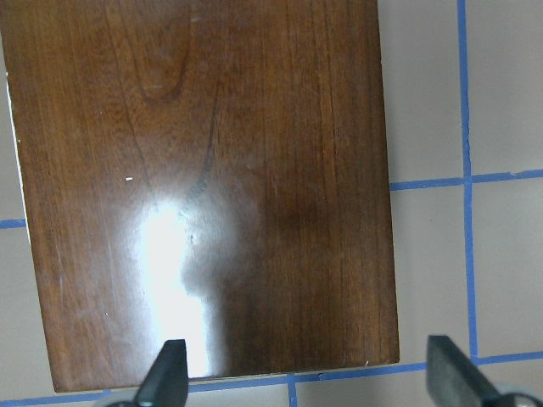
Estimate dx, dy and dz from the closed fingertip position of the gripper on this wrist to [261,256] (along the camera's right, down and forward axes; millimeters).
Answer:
(-21, -20, 122)

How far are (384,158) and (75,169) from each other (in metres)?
0.217

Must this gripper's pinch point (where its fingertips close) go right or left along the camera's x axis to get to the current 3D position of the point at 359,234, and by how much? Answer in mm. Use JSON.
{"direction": "right", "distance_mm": 49}

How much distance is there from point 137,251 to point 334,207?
5.69 inches

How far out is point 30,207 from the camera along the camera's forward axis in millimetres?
277

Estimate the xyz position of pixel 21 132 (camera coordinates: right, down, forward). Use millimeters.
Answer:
(-175, -50, 272)

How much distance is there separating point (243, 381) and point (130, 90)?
400mm

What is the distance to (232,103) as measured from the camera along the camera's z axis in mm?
273

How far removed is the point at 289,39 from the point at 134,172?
5.57 inches

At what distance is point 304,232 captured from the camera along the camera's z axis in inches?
11.08

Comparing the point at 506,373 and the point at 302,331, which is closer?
the point at 302,331

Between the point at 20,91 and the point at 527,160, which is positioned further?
the point at 527,160

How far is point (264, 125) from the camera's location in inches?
10.81

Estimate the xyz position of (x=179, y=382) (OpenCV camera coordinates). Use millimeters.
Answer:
(-32, 61, 135)

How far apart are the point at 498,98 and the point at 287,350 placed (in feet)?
1.350

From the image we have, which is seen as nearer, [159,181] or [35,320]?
[159,181]

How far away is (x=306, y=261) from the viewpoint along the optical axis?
28.3cm

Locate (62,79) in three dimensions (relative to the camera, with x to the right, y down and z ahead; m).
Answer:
(-0.145, -0.086, 0.270)

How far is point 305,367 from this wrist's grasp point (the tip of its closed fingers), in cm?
14.4

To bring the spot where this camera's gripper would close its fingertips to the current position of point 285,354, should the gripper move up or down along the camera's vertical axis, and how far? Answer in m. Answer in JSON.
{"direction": "down", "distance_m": 0.052}

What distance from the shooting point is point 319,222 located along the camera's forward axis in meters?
0.281

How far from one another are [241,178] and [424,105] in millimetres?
313

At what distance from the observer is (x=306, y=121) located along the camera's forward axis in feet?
0.900

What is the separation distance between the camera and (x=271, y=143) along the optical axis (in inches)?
10.85

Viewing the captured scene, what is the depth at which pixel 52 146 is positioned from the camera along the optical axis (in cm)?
27.3
